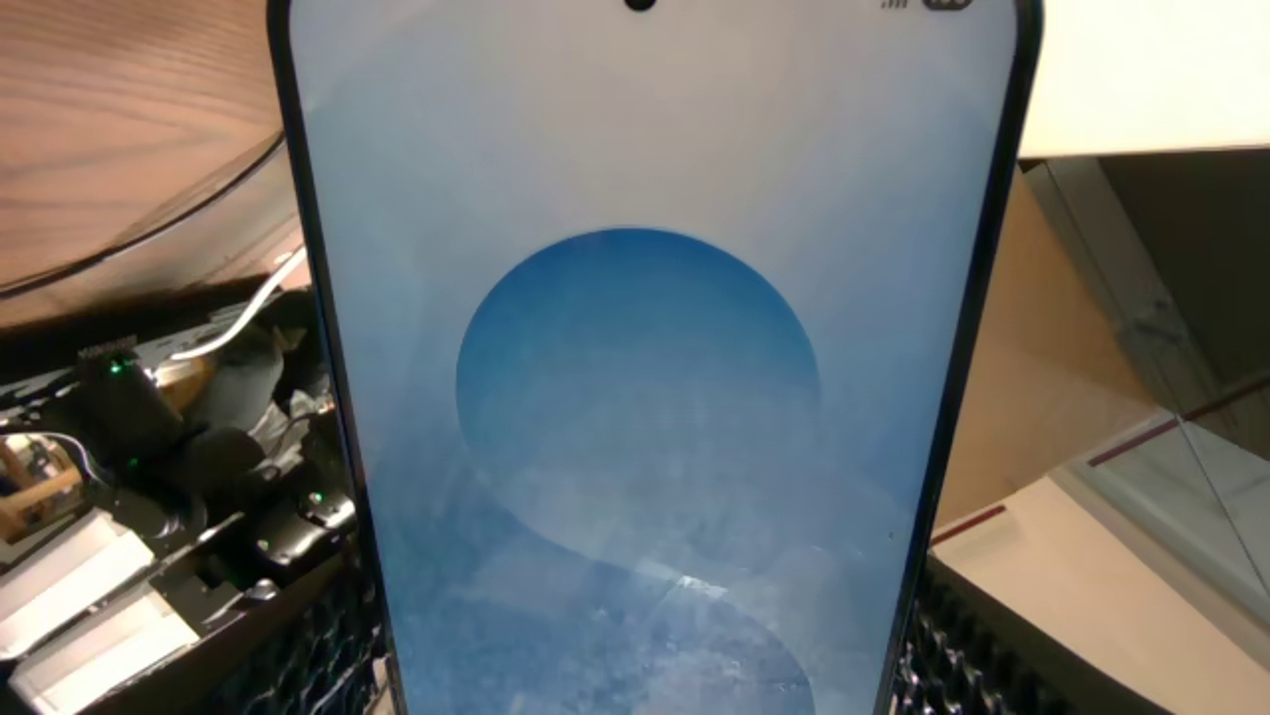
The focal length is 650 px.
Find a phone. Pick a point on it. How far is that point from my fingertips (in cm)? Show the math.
Where the fingertips would meet: at (633, 586), depth ≈ 9.5 cm
Phone: at (655, 199), depth ≈ 6.9 cm
Forward = object depth - fingertip depth = 6.9 - 9.5 = -2.6 cm
Right of the fingertips ≈ 0.3 cm
Down from the fingertips ≈ -5.1 cm
Straight-line distance = sqrt(forward^2 + right^2 + down^2) = sqrt((-2.6)^2 + 0.3^2 + (-5.1)^2) = 5.7 cm
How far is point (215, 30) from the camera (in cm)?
24.8
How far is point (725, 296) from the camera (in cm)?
7.2
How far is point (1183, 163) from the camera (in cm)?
67.8
